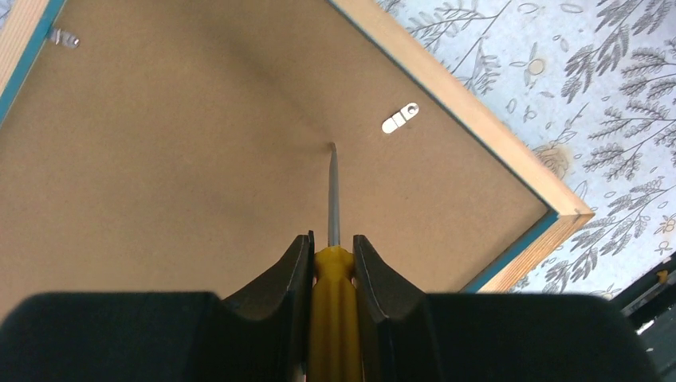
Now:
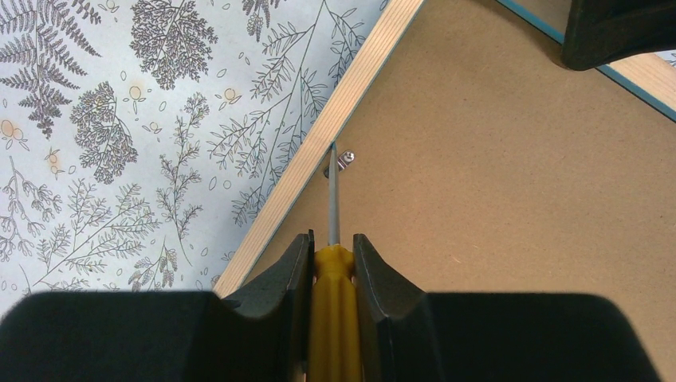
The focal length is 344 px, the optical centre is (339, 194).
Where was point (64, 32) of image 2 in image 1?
out of view
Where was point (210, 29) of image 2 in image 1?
out of view
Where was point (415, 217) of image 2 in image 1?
[211, 126]
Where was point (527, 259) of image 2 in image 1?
[313, 180]
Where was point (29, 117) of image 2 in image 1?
out of view
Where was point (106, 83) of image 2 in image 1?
out of view
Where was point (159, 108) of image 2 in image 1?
out of view
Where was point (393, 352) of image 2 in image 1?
on the gripper
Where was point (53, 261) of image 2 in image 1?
out of view
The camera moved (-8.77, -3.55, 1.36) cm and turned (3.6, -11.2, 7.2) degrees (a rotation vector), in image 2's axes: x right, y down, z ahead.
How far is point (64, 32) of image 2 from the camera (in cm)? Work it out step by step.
In image 1: out of view, so can't triangulate
Depth ~ 23.7 cm
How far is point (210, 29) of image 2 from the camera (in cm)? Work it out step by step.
In image 1: out of view, so can't triangulate
Depth ~ 21.8 cm
